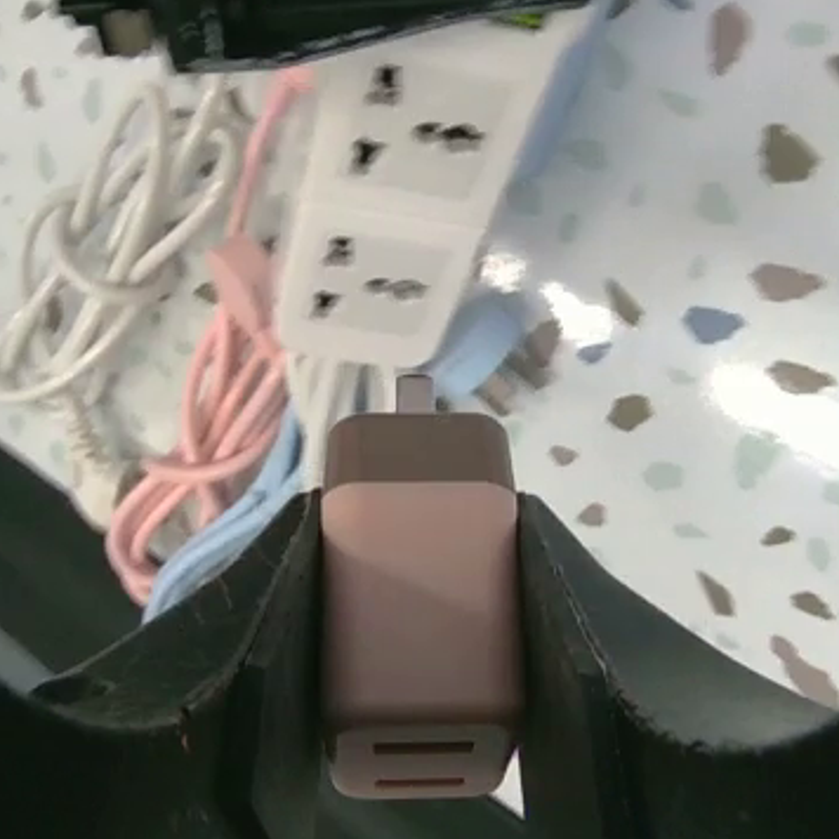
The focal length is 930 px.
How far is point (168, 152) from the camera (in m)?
0.371
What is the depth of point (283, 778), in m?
0.094
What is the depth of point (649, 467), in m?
0.324
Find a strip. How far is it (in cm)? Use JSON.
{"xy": [399, 210], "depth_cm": 23.0}
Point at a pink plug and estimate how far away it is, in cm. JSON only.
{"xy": [420, 602], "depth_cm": 11.7}
